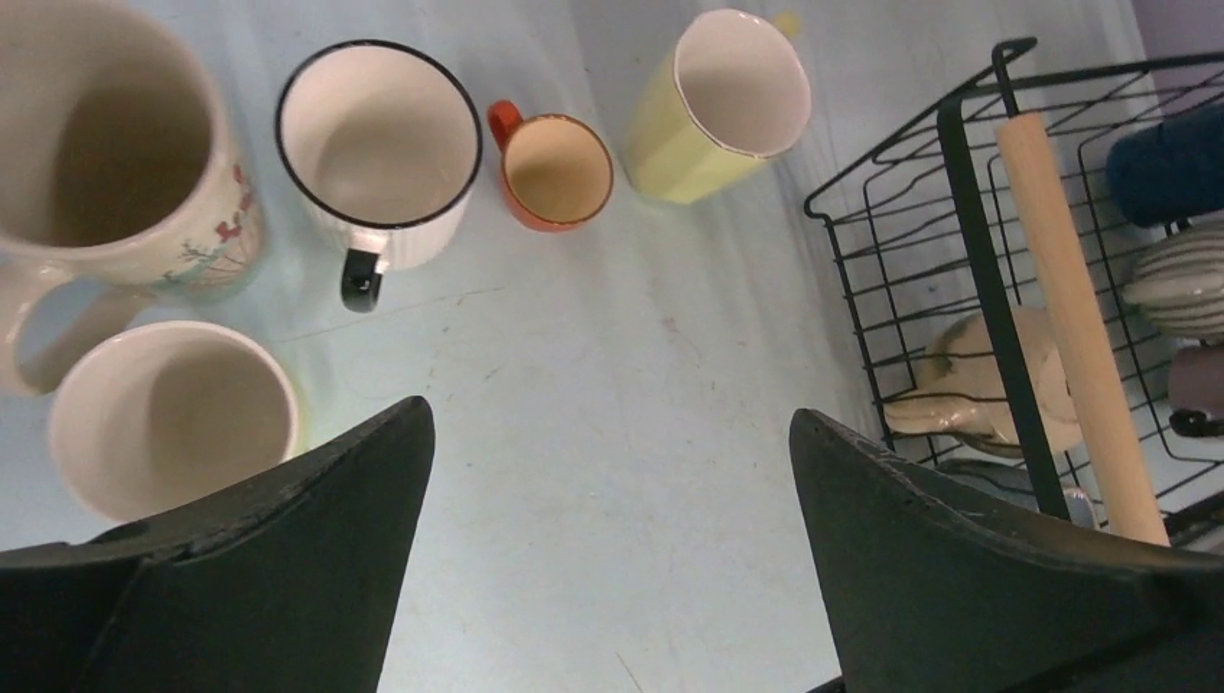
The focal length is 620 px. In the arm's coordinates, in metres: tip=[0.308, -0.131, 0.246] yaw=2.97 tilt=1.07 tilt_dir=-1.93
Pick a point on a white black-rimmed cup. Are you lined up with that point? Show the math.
White black-rimmed cup: pixel (376, 111)
Where the gripper would land, going straight down: (484, 436)
Offset right in the picture: about -0.068 m
Offset up in the picture: about 0.170 m
Picture right, in the arm's axes = (cos(yaw), sin(yaw)) = (cos(2.97), sin(2.97)) = (-0.985, 0.171)
Picture up, in the arm's axes = (-sin(yaw), cos(yaw)) = (-0.171, -0.985)
Move = offset right * picture right + offset up * picture up = -0.068 * (-0.985, 0.171) + 0.170 * (-0.171, -0.985) = (0.038, -0.179) m
Target = tip + move = (0.308, -0.131) + (0.038, -0.179) = (0.346, -0.310) m
Length of the move = sqrt(0.038^2 + (-0.179)^2) = 0.183 m
Lined up (within 0.02 m)? 0.183 >= 0.02, so no
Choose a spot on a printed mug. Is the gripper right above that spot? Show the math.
Printed mug: pixel (129, 210)
Where the gripper would land, going straight down: (484, 436)
Offset right in the picture: about -0.179 m
Offset up in the picture: about 0.108 m
Picture right, in the arm's axes = (cos(yaw), sin(yaw)) = (cos(2.97), sin(2.97)) = (-0.985, 0.171)
Picture up, in the arm's axes = (-sin(yaw), cos(yaw)) = (-0.171, -0.985)
Move = offset right * picture right + offset up * picture up = -0.179 * (-0.985, 0.171) + 0.108 * (-0.171, -0.985) = (0.158, -0.137) m
Target = tip + move = (0.308, -0.131) + (0.158, -0.137) = (0.466, -0.268) m
Length of the move = sqrt(0.158^2 + (-0.137)^2) = 0.209 m
Lined up (within 0.02 m)? 0.209 >= 0.02, so no
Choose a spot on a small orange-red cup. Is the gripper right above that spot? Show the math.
Small orange-red cup: pixel (554, 152)
Where the gripper would land, going straight down: (484, 436)
Offset right in the picture: about 0.032 m
Offset up in the picture: about 0.167 m
Picture right, in the arm's axes = (cos(yaw), sin(yaw)) = (cos(2.97), sin(2.97)) = (-0.985, 0.171)
Picture up, in the arm's axes = (-sin(yaw), cos(yaw)) = (-0.171, -0.985)
Move = offset right * picture right + offset up * picture up = 0.032 * (-0.985, 0.171) + 0.167 * (-0.171, -0.985) = (-0.060, -0.159) m
Target = tip + move = (0.308, -0.131) + (-0.060, -0.159) = (0.248, -0.290) m
Length of the move = sqrt((-0.060)^2 + (-0.159)^2) = 0.170 m
Lined up (within 0.02 m)? 0.170 >= 0.02, so no
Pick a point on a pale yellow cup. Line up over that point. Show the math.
Pale yellow cup: pixel (725, 107)
Where the gripper would land, going straight down: (484, 436)
Offset right in the picture: about 0.129 m
Offset up in the picture: about 0.195 m
Picture right, in the arm's axes = (cos(yaw), sin(yaw)) = (cos(2.97), sin(2.97)) = (-0.985, 0.171)
Picture up, in the arm's axes = (-sin(yaw), cos(yaw)) = (-0.171, -0.985)
Move = offset right * picture right + offset up * picture up = 0.129 * (-0.985, 0.171) + 0.195 * (-0.171, -0.985) = (-0.160, -0.170) m
Target = tip + move = (0.308, -0.131) + (-0.160, -0.170) = (0.148, -0.301) m
Length of the move = sqrt((-0.160)^2 + (-0.170)^2) = 0.233 m
Lined up before the move (within 0.02 m)? 0.233 >= 0.02, so no
